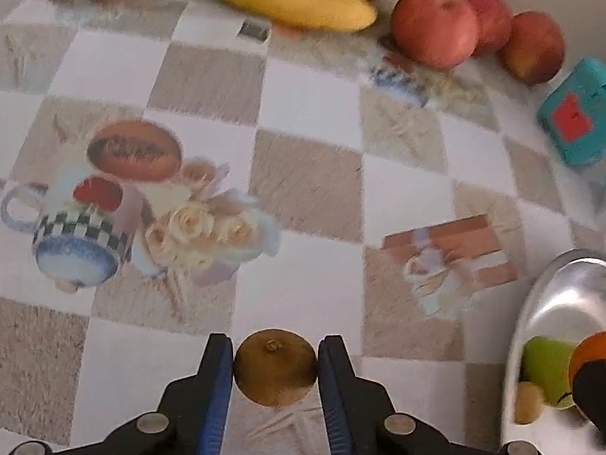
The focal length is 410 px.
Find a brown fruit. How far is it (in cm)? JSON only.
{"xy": [276, 366], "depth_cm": 12.4}
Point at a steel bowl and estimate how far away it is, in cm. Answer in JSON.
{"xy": [580, 296], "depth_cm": 24.3}
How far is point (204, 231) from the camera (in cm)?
20.4
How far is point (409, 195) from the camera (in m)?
0.244
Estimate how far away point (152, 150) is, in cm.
21.5
